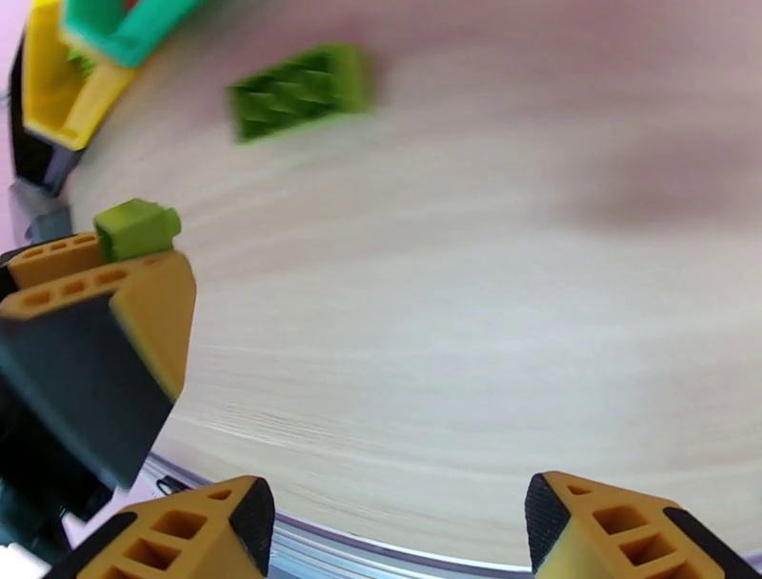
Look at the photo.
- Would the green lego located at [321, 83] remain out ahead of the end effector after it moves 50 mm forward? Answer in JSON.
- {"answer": true}
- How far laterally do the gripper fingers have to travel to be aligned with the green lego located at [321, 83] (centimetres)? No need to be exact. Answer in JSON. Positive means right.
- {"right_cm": -3}
